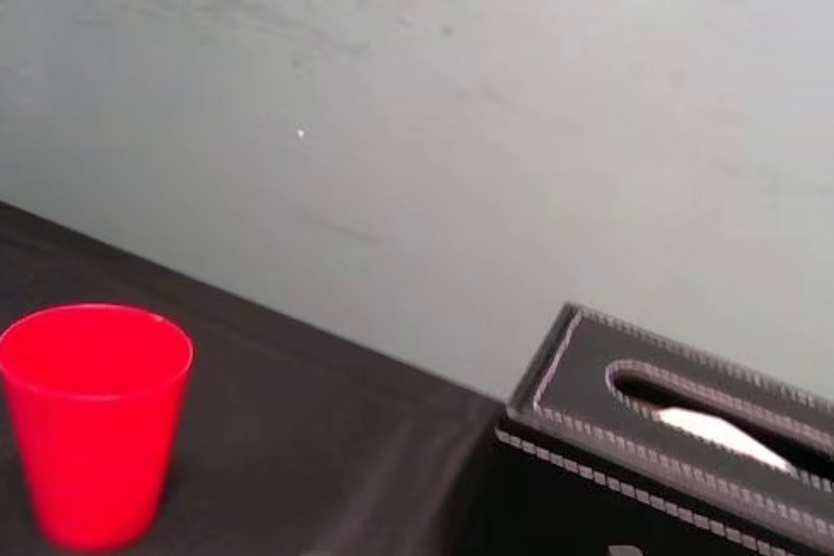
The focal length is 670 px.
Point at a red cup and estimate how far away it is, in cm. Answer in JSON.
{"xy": [92, 425], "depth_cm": 22.1}
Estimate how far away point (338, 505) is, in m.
0.32
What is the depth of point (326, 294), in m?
0.78
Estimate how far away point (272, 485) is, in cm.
31.9
